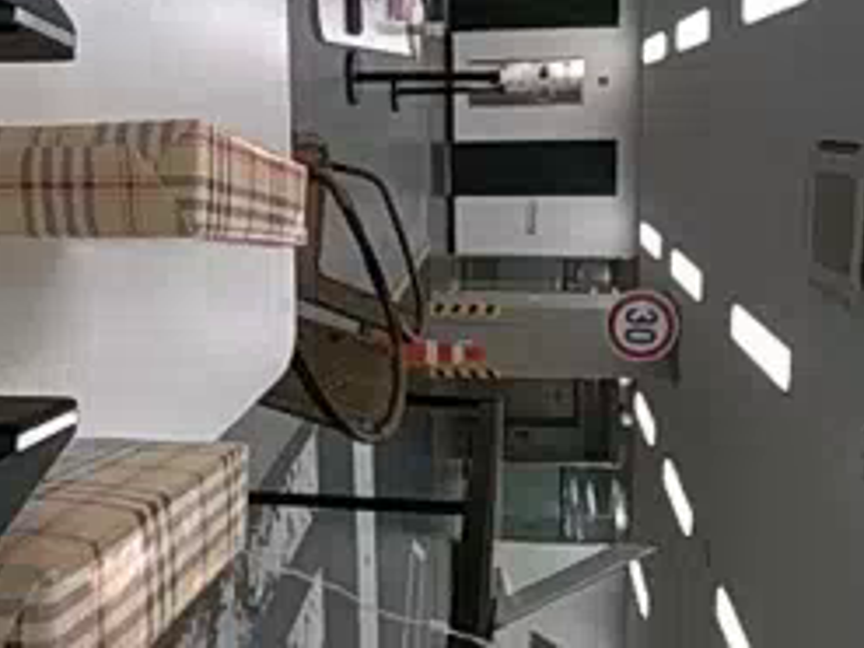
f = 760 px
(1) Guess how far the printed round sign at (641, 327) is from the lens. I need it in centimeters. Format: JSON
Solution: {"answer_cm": 480.1}
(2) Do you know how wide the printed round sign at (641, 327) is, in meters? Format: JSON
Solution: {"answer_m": 0.414}
